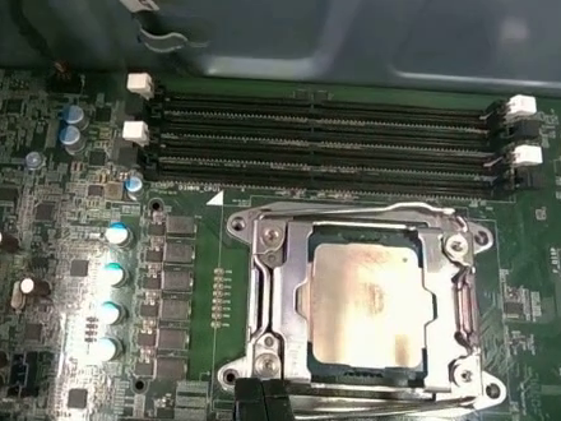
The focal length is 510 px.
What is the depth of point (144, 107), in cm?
18.9
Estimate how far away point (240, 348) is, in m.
0.183
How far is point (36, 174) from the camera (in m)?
0.200
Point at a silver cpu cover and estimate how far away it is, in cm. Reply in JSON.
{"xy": [364, 291], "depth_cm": 18.2}
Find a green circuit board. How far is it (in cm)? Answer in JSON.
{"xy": [559, 278], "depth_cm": 19.3}
